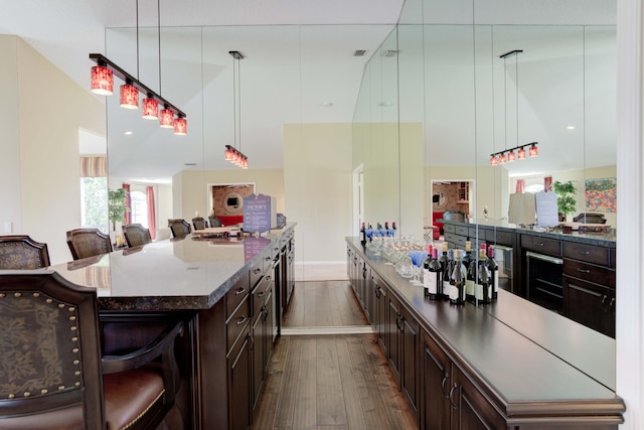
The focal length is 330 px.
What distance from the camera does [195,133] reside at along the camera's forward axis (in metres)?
4.48

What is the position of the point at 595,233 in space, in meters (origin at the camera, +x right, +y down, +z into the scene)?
(0.82, 0.05, 0.98)

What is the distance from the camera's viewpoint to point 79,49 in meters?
4.23

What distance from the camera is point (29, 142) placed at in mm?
4070

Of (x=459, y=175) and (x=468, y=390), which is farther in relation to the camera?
(x=459, y=175)

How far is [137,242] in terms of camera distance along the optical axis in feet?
10.2

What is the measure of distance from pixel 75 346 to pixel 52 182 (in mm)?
4796

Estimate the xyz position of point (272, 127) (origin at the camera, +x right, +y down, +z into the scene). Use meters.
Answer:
(-0.68, -1.19, 4.45)

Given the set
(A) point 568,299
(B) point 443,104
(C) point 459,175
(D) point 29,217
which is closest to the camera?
(A) point 568,299

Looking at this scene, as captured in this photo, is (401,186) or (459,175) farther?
(401,186)

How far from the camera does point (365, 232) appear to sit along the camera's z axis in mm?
4242

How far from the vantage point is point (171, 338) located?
3.61 ft

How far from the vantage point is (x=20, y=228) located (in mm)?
3918

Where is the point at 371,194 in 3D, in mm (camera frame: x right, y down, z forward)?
(758, -306, 4988)

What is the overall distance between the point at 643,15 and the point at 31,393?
1.82 meters

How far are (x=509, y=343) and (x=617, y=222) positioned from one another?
524 millimetres

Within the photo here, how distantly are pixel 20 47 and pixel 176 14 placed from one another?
2.02 metres

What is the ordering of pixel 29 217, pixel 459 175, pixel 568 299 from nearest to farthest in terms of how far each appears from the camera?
pixel 568 299
pixel 459 175
pixel 29 217

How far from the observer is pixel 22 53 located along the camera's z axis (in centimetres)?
395

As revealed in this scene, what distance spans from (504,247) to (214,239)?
8.12 feet

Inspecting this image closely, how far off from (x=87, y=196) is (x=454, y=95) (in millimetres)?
7872

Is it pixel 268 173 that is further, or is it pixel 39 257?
pixel 268 173

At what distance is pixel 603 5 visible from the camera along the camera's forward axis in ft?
3.05
